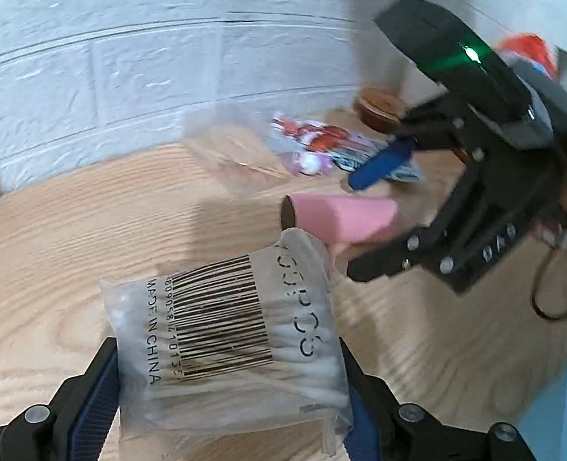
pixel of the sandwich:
Not in this picture
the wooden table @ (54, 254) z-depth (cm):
19
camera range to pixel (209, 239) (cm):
23
